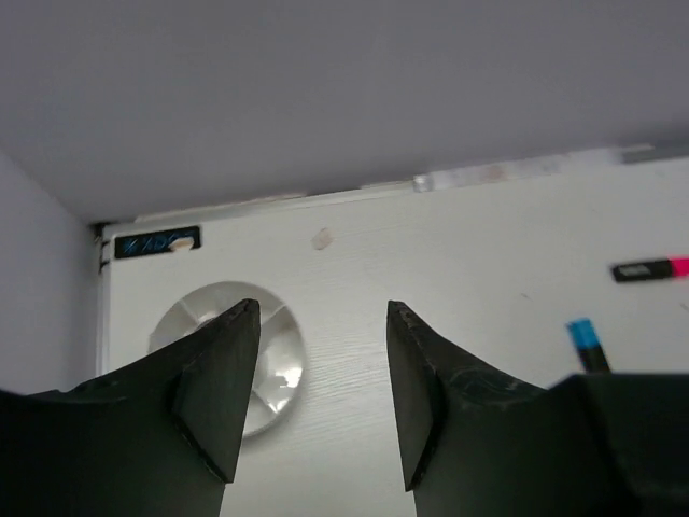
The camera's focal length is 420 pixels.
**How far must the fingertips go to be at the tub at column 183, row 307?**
Roughly 30.4 centimetres.

